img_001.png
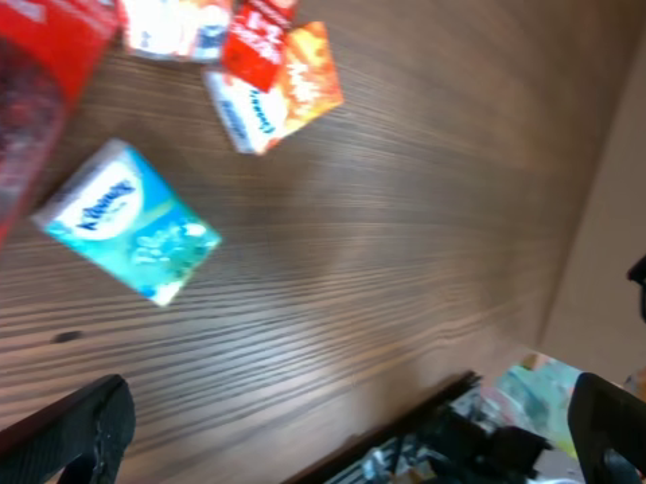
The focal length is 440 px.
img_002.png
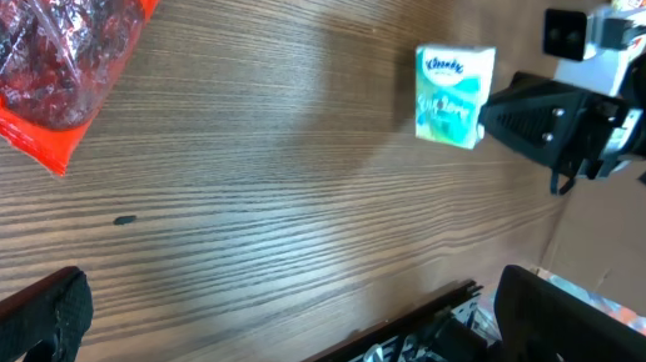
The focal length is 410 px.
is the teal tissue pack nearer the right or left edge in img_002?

right

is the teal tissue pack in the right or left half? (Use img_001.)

left

